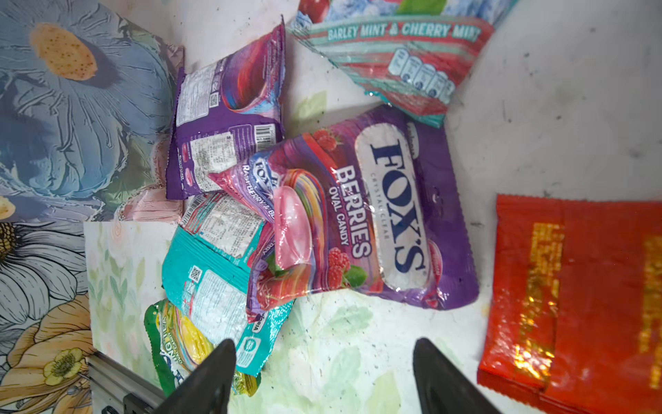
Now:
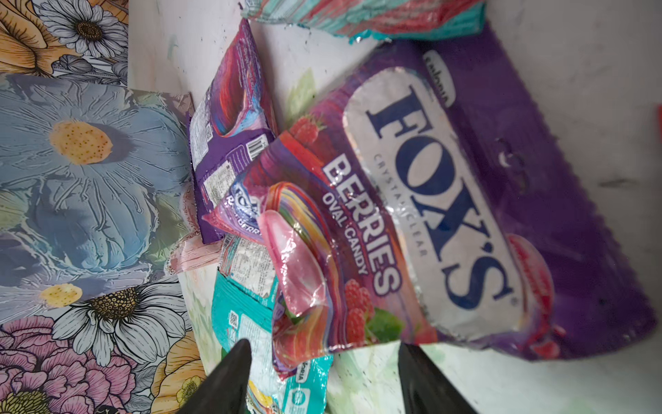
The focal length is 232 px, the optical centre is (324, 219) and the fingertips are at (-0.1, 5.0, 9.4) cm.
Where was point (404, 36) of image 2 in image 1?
[400, 108]
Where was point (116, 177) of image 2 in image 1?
[93, 103]
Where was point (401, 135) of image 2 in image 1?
[388, 166]
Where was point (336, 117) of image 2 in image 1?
[350, 140]
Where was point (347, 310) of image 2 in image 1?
[328, 266]
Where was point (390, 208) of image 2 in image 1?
[372, 207]
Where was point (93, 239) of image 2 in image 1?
[51, 158]
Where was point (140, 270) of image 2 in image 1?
[90, 206]
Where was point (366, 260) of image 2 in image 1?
[349, 236]
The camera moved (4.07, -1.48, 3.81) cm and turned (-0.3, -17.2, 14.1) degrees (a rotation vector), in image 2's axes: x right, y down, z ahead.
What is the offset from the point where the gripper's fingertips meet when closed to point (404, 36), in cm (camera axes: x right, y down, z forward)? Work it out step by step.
In image 1: (400, 108)
Lens distortion: small, but non-square pixels can throw off triangulation
Depth by eye ~ 9.0 cm
Right of the camera ~ 3.1 cm
Down from the camera ~ -6.6 cm
Offset = (right, down, depth) - fingertips = (3.1, -6.6, 9.0) - (-0.1, 5.0, 9.4) = (3.2, -11.6, -0.4) cm
Between the fingers? no
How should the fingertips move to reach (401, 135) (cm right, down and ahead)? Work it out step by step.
In image 1: (388, 166)
Lens distortion: small
Corrected for the turn = (388, 166) rotated by (0.3, 17.2, -14.1) degrees = (454, 132)
Parallax in x = 454 - 401 = 53 px
Pixels from centre = 454 - 324 = 130 px
Depth = (focal length * move right - pixels from centre * move ahead) / parallax = (232 * 4.07 - 130 * 3.81) / 53 = (944.24 - 495.3) / 53 = 448.94 / 53 = 8.5 cm
Right of the camera ~ 2.8 cm
Down from the camera ~ -2.9 cm
Offset = (right, down, depth) - fingertips = (2.8, -2.9, 8.5) - (-0.1, 5.0, 9.4) = (2.9, -7.9, -0.9) cm
Between the fingers? no
